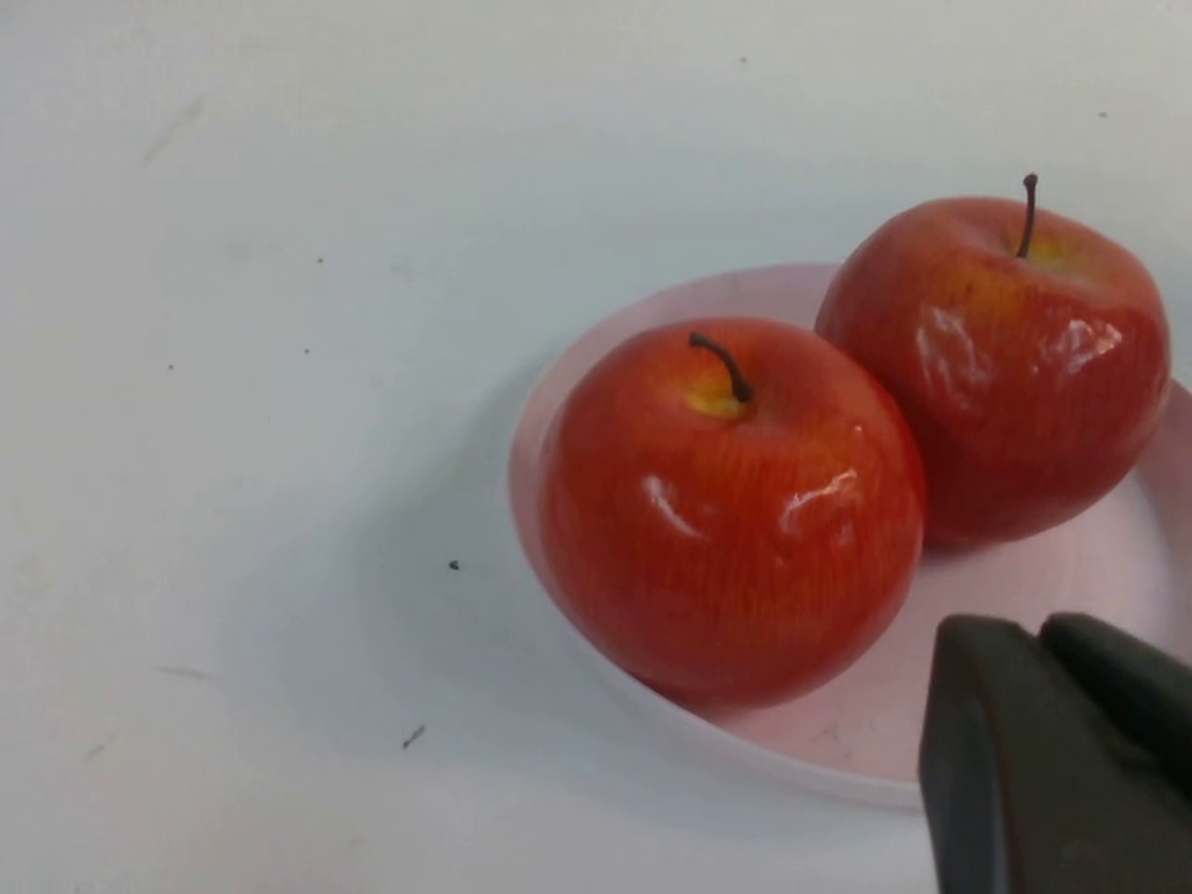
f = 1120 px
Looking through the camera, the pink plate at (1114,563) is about 27.9 cm away.
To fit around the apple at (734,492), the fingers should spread 7.5 cm.
